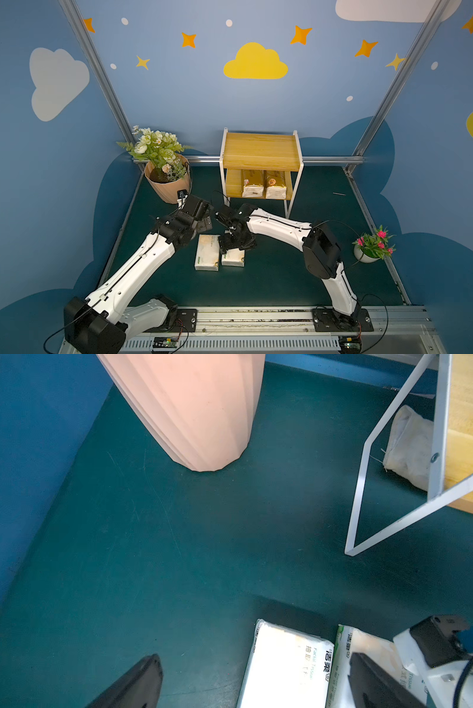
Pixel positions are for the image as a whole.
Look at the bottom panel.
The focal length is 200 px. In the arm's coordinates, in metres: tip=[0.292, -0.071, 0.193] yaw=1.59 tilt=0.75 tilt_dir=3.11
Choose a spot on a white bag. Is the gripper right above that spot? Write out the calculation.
White bag: pixel (410, 449)
Going straight down, the gripper lands at: (248, 618)
Gap right in the image: about 0.260 m
Gap up in the image: about 0.243 m
Image right, in the arm's axes = (cos(yaw), sin(yaw)) = (cos(1.59), sin(1.59)) = (-0.019, 1.000)
Image up, in the arm's axes = (-sin(yaw), cos(yaw)) = (-1.000, -0.019)
Move = gap right * image right + gap up * image up = 0.260 * (-0.019, 1.000) + 0.243 * (-1.000, -0.019) = (-0.248, 0.255) m
New position = tip + move = (0.292, -0.071) + (-0.248, 0.255) = (0.044, 0.184) m
Distance to move = sqrt((-0.248)^2 + 0.255^2) = 0.356 m
Lined up (within 0.02 m)? 0.356 >= 0.02, so no
